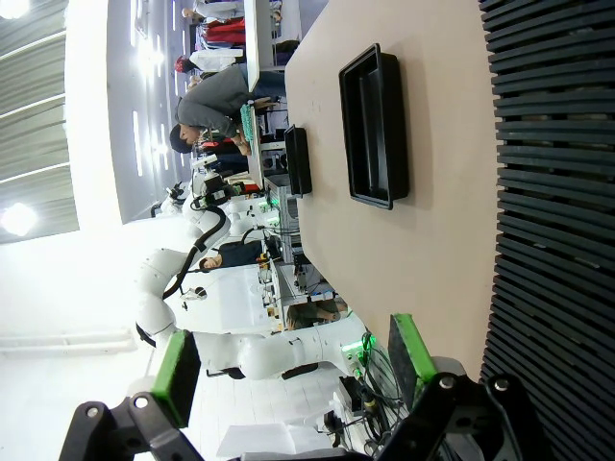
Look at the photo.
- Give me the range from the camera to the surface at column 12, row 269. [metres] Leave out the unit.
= 3.636
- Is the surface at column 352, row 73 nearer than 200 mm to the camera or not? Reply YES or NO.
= NO
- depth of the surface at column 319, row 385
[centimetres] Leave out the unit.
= 357.4
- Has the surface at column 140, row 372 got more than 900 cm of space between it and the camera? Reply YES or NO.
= NO
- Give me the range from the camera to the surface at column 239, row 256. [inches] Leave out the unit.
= 125.1
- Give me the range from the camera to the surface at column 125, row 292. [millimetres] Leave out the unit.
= 4160
